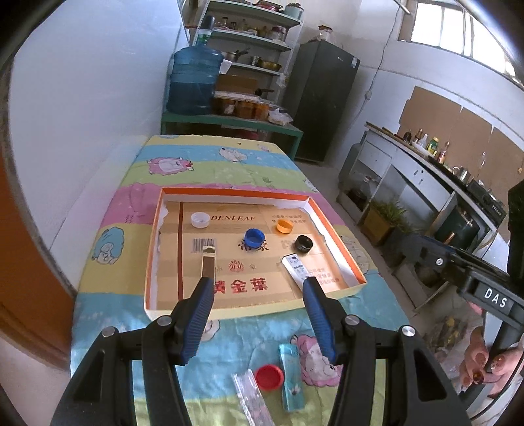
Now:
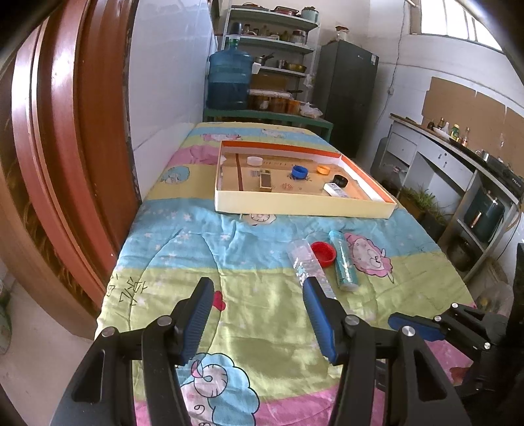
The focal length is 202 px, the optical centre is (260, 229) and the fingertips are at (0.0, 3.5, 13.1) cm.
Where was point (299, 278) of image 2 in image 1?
[242, 409]
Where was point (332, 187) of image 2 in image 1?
[292, 263]
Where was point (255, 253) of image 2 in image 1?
[197, 381]
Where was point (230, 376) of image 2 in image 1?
out of view
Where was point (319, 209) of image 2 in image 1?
[272, 308]
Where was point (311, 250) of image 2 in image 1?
[256, 382]
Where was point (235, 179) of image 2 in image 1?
[174, 261]
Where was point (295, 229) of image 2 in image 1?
[241, 343]
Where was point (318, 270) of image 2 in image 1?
[260, 407]
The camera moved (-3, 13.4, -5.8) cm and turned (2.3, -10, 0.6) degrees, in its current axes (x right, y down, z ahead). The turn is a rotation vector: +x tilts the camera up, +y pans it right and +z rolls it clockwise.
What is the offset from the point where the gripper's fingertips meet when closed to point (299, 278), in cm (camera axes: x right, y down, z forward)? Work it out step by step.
In image 1: (242, 409)
Lens distortion: too large to triangulate
Estimated depth ≈ 19.1 cm
Right of the camera ≈ 3.9 cm
Down from the camera ≈ 4.9 cm
Offset = (right, down, depth) − fingertips = (3.9, 4.9, 19.1) − (0.0, 3.5, 13.1) = (3.9, 1.4, 6.0) cm
Between the fingers? no
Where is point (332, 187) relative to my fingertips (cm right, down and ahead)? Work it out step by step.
In image 1: (292, 263)
Lens distortion: small
Without the rotation = (292, 263) rotated by (-2.3, 10, -0.6) degrees = (330, 273)
Parallax in y = 273 − 187 = 86 px
Pixels from centre = 273 − 229 = 44 px
Depth = (focal length × move down − pixels from centre × move ahead) ÷ parallax = (202 × 13.4 − 44 × (-5.8)) ÷ 86 = (2706.8 − (-255.2)) ÷ 86 = 2962 ÷ 86 = 34.4 cm
Right of the camera ≈ 13.2 cm
Down from the camera ≈ -7.6 cm
Offset = (right, down, depth) − fingertips = (13.2, -7.6, 34.4) − (0.0, 3.5, 13.1) = (13.2, -11.1, 21.3) cm
Between the fingers? no
